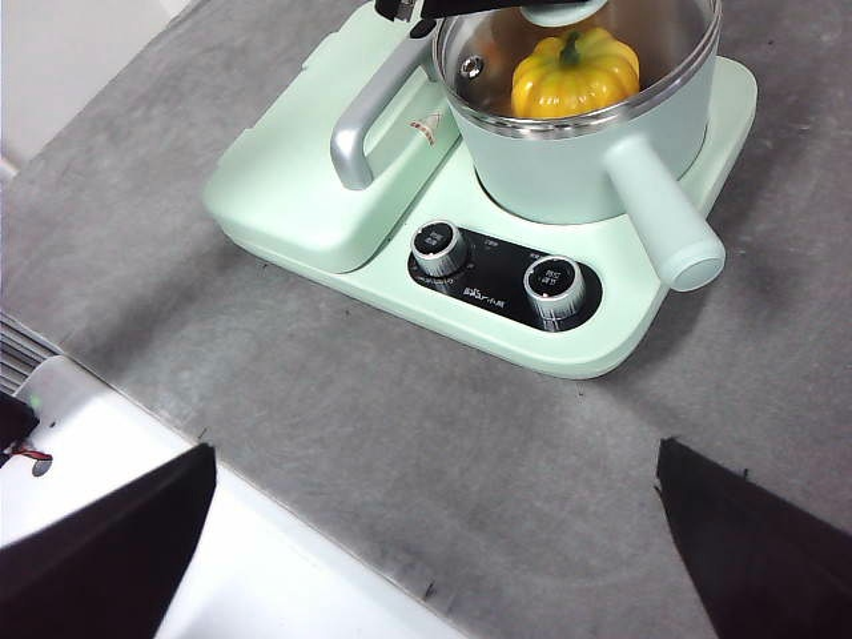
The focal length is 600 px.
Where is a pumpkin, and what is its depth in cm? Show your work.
Position in the image: (575, 73)
Endpoints: (512, 82), (638, 64)
Apparent span = sqrt((638 - 512)^2 + (82 - 64)^2) = 127 px
Physical span ≈ 7.9 cm
Depth = focal length * physical span / apparent span = 600 * 7.9 / 127 = 37.3 cm
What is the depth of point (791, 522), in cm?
8.7
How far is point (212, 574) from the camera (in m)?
0.397
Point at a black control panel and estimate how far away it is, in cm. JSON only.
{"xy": [499, 278], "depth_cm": 37.4}
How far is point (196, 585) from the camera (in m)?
0.396
